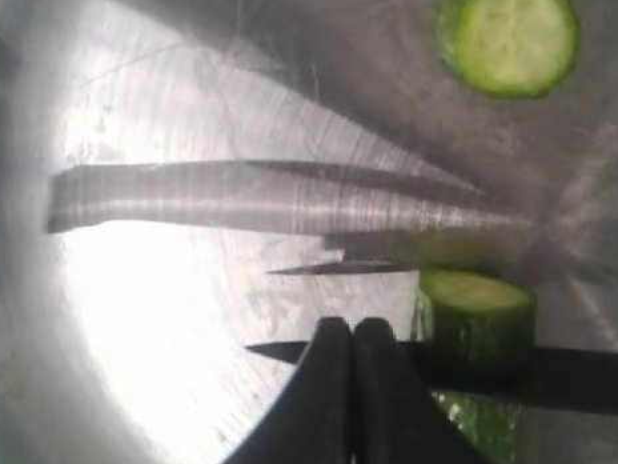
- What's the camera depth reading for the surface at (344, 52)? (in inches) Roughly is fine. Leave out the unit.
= 5
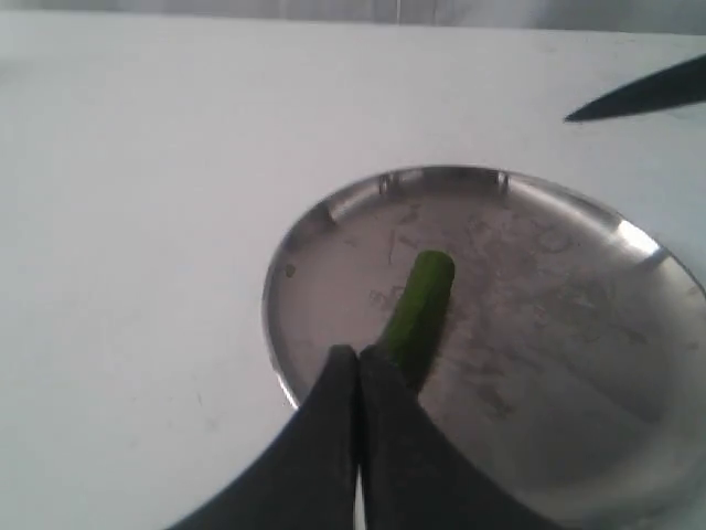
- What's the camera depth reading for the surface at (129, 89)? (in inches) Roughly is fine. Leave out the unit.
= 21
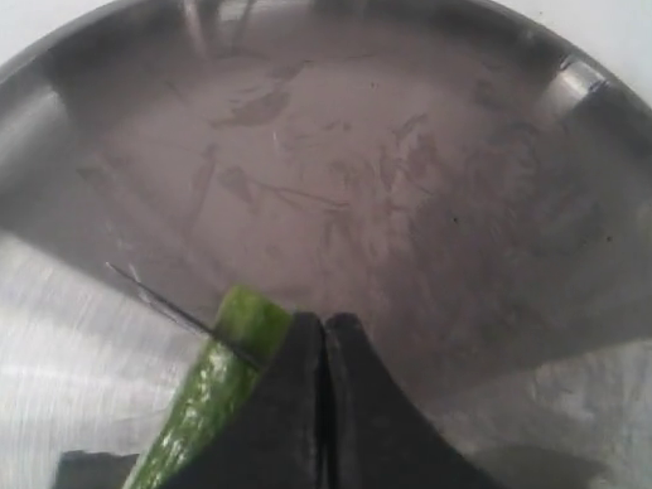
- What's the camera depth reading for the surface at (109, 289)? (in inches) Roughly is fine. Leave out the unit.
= 7
